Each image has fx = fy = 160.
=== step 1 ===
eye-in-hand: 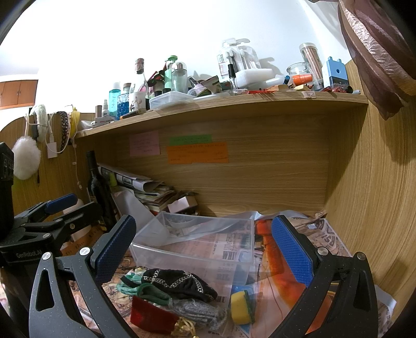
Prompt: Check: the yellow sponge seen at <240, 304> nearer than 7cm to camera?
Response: no

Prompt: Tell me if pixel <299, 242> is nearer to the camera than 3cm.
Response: no

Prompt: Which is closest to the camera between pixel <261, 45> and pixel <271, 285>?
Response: pixel <271, 285>

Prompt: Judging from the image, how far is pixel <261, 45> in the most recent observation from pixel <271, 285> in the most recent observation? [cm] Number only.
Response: 63.0

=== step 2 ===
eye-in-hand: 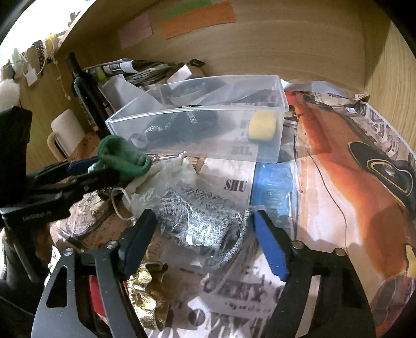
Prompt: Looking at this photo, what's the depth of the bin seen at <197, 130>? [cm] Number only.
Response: 17.9

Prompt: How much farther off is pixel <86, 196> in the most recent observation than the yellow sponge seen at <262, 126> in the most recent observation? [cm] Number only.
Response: 6.0

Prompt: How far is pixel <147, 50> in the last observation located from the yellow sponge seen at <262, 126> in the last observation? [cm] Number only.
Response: 45.3

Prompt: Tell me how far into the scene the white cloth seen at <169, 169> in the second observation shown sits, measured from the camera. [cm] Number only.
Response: 16.8

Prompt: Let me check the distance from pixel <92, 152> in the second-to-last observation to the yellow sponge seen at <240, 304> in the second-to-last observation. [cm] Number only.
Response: 50.0

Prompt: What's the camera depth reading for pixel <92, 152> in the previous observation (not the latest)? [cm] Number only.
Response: 38.0

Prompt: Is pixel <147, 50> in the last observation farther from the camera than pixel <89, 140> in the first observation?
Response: no

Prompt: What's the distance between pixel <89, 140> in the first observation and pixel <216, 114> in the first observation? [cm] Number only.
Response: 46.2

